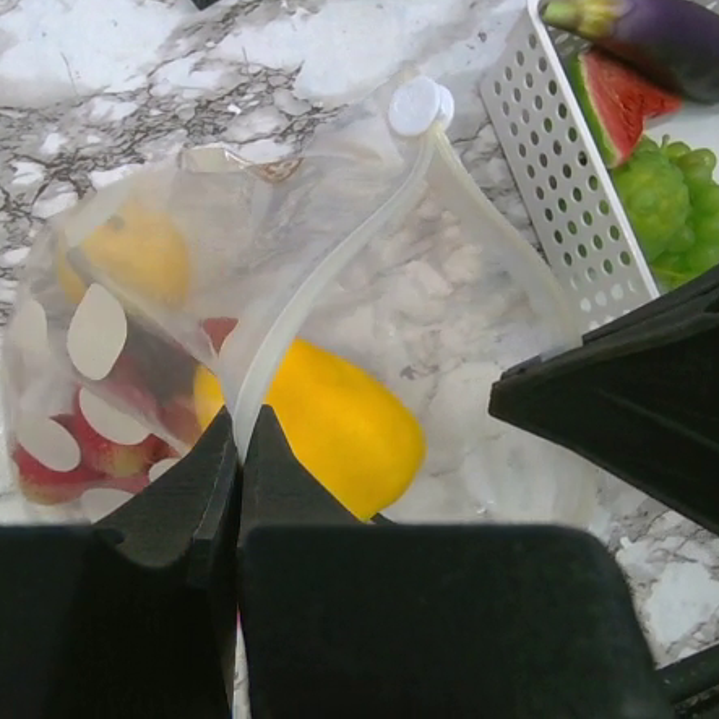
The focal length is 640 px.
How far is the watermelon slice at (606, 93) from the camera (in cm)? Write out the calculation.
True size ≈ 6.1 cm
Edge pixels: (573, 59), (643, 131)
Size in the image = √((643 − 573)² + (131 − 59)²) = 100 px
Distance = focal length × true size / size in the image = 640 × 6.1 / 100 = 39.0 cm
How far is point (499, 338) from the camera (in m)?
0.396
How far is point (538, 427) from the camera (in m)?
0.206
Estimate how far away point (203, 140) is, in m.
0.393
